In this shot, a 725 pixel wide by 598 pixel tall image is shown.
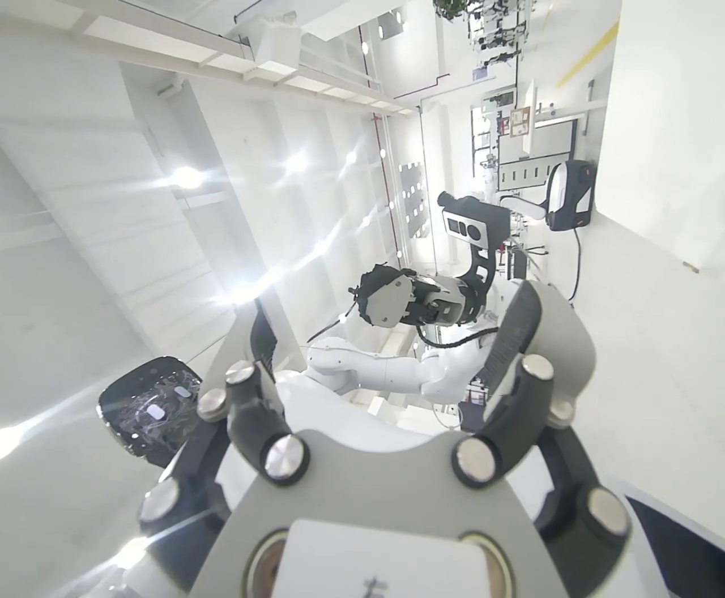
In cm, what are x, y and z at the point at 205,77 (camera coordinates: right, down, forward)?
(-279.2, -316.5, 395.3)

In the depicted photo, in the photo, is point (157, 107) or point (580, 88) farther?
point (157, 107)

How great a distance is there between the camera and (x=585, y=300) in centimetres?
258.0

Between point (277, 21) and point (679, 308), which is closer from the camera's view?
point (679, 308)

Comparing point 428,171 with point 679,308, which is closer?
point 679,308

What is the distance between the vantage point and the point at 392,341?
7.16 metres

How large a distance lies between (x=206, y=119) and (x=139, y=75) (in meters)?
0.88

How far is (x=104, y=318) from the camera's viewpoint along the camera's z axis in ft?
11.80

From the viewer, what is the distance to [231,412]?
0.07m

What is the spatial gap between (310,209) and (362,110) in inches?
122.49

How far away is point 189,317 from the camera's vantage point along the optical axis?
14.515 ft

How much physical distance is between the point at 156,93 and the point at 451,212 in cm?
572.3

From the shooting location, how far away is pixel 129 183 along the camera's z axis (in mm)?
3631

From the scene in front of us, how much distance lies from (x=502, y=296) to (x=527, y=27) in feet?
21.14

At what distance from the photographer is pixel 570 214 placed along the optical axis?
2.46m

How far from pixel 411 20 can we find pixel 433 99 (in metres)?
1.51

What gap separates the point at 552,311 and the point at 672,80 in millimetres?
426

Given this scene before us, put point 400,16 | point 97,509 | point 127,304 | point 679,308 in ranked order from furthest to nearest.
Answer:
point 400,16, point 127,304, point 97,509, point 679,308

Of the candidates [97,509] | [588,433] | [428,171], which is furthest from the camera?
[428,171]

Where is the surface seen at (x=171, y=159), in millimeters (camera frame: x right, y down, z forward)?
(-3391, -1904, 4022)

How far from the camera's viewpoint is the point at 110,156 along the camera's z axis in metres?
3.45

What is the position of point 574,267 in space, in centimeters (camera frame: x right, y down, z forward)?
(219.0, -14.5, 290.0)

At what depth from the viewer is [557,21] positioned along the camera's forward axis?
10.651 feet
